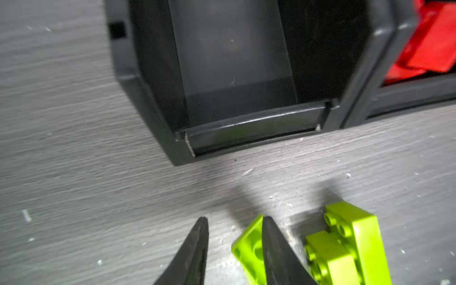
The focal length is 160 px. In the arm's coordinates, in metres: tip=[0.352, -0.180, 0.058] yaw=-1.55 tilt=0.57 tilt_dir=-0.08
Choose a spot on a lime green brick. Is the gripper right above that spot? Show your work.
Lime green brick: pixel (333, 268)
Where the gripper would land: (228, 204)
Offset right in the picture ≈ 0.071 m
Offset up in the picture ≈ -0.033 m
Picture right, in the arm's axes = (cos(yaw), sin(yaw)) = (cos(-1.55), sin(-1.55)) = (0.021, -1.000)
Picture up, in the arm's axes = (-sin(yaw), cos(yaw)) = (1.000, 0.021)
Move = offset right × picture right + offset up × picture up = 0.071 × (0.021, -1.000) + (-0.033) × (1.000, 0.021) = (-0.032, -0.072) m
New position = tip + move = (0.352, -0.180) + (-0.032, -0.072) = (0.320, -0.252) m
Distance to move = √((-0.032)² + (-0.072)²) = 0.079 m
Lined up (within 0.02 m)? 0.079 ≥ 0.02, so no
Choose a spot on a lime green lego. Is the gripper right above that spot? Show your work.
Lime green lego: pixel (247, 245)
Where the gripper would land: (228, 204)
Offset right in the picture ≈ 0.012 m
Offset up in the picture ≈ -0.017 m
Picture right, in the arm's axes = (cos(yaw), sin(yaw)) = (cos(-1.55), sin(-1.55)) = (0.021, -1.000)
Picture up, in the arm's axes = (-sin(yaw), cos(yaw)) = (1.000, 0.021)
Move = offset right × picture right + offset up × picture up = 0.012 × (0.021, -1.000) + (-0.017) × (1.000, 0.021) = (-0.017, -0.012) m
New position = tip + move = (0.352, -0.180) + (-0.017, -0.012) = (0.335, -0.192) m
Distance to move = √((-0.017)² + (-0.012)²) = 0.021 m
Lined up (within 0.02 m)? 0.021 ≥ 0.02, so no
